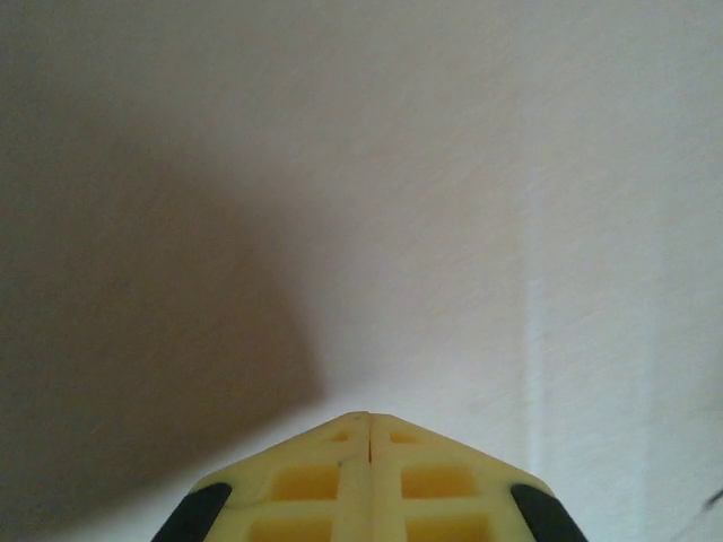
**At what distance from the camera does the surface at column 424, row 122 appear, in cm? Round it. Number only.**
11

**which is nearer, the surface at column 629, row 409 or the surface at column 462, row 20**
surface at column 462, row 20

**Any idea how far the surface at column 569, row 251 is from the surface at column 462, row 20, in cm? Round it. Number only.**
8

